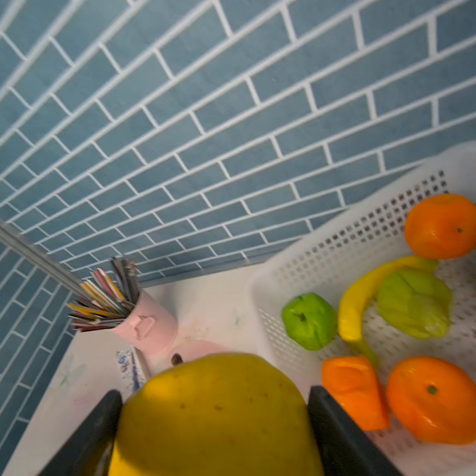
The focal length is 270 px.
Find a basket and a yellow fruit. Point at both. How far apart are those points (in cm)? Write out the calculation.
Basket: pixel (350, 238), depth ~ 36.5 cm
Yellow fruit: pixel (217, 419), depth ~ 7.3 cm
Difference across the image ~ 19.8 cm
Depth difference = 36.5 - 7.3 = 29.2 cm
Straight-line distance = sqrt(difference across the image**2 + depth difference**2) = sqrt(19.8**2 + 29.2**2) = 35.3 cm
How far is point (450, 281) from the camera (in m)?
0.349
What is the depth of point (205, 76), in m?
0.355
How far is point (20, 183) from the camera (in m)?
0.583
